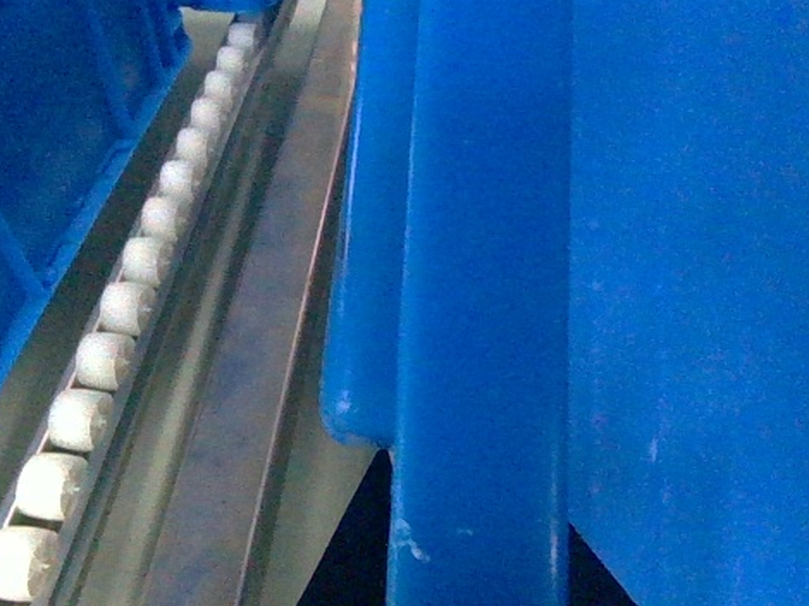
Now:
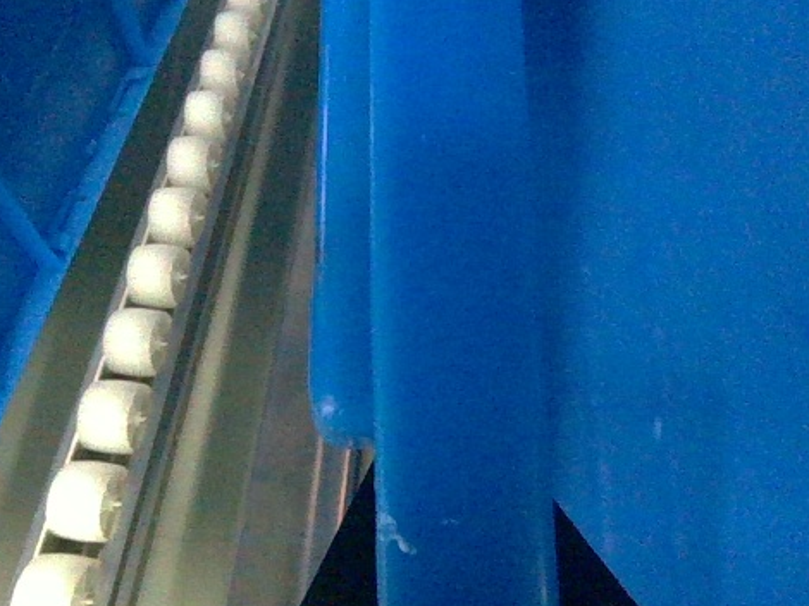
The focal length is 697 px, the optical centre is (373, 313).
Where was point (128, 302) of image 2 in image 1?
[99, 327]
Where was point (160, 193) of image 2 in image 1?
[134, 242]
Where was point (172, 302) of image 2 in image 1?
[137, 330]
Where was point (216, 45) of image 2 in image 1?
[191, 125]
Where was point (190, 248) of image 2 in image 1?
[155, 288]
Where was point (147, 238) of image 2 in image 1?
[120, 277]
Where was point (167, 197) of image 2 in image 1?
[140, 244]
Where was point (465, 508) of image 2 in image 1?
on the gripper
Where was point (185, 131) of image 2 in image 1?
[159, 193]
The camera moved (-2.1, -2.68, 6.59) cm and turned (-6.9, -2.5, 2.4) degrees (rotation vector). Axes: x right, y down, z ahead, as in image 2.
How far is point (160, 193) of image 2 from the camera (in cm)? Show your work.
In image 1: (134, 242)
Lens distortion: small
With the camera's turn undone = (134, 242) rotated by (6.9, 2.5, -2.4) degrees = (159, 167)
Parallax in y = 167 − 193 = -26 px
Pixels from centre = 167 − 313 = -146 px
Depth = (focal length × move down − pixels from centre × move ahead) / parallax = (697 × (-2.68) − (-146) × 6.59) / (-26) = (-1867.96 − (-962.14)) / (-26) = -905.82 / (-26) = 34.8 cm
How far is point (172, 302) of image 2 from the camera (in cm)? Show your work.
In image 1: (137, 330)
Lens distortion: small
With the camera's turn undone = (137, 330) rotated by (6.9, 2.5, -2.4) degrees = (169, 255)
Parallax in y = 255 − 302 = -47 px
Pixels from centre = 255 − 313 = -58 px
Depth = (focal length × move down − pixels from centre × move ahead) / parallax = (697 × (-2.68) − (-58) × 6.59) / (-47) = (-1867.96 − (-382.22)) / (-47) = -1485.74 / (-47) = 31.6 cm
